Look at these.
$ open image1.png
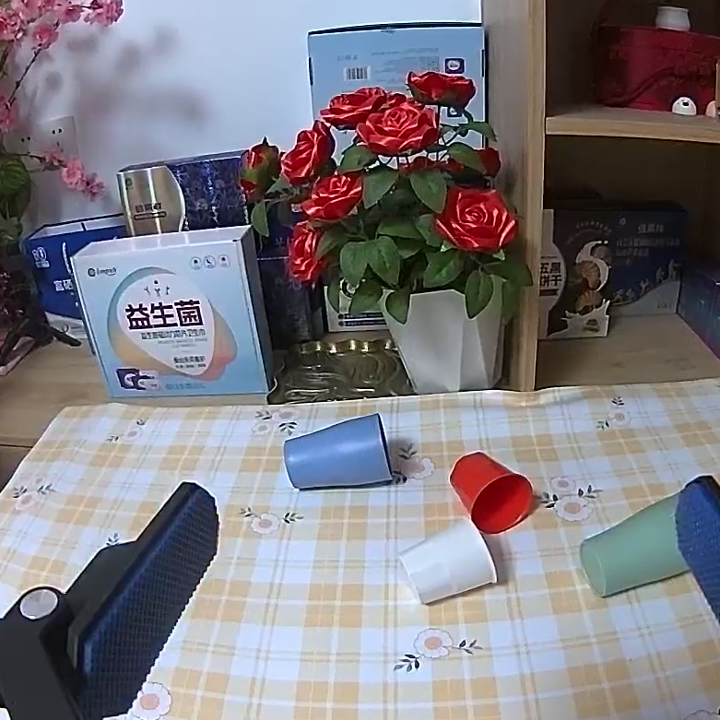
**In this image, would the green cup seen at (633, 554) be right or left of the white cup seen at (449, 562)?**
right

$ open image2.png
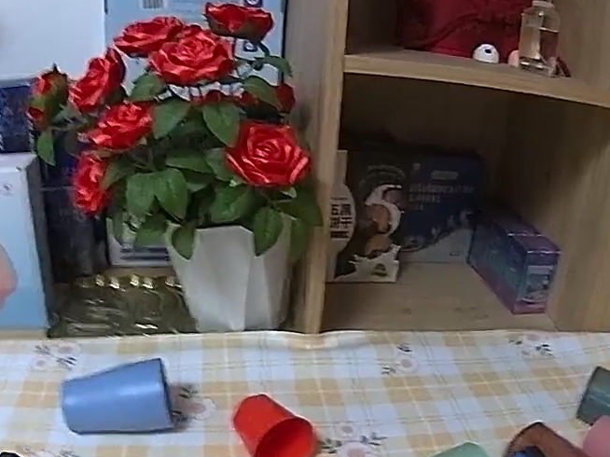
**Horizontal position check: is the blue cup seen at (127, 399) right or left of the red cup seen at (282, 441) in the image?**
left

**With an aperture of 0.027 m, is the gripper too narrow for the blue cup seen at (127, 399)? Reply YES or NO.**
YES

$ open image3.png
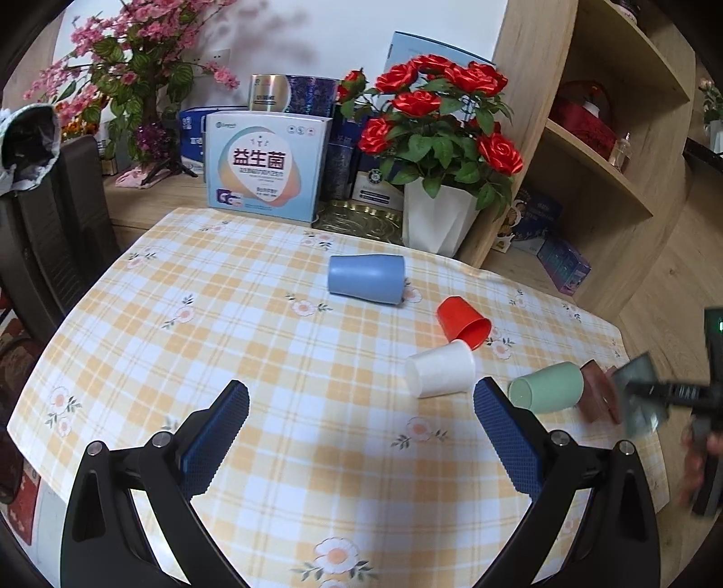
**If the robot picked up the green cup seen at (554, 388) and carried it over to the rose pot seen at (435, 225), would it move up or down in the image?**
up

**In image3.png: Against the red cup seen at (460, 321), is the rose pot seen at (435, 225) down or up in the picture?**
up

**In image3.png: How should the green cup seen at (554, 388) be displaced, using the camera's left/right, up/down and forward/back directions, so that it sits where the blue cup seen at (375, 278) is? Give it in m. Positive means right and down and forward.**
-0.234, -0.145, 0.090

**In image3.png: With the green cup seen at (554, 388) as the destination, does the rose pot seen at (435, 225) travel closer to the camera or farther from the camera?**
closer

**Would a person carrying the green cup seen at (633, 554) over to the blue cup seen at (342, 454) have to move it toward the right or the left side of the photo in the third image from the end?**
left

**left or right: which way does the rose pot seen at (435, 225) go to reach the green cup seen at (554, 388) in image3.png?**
right

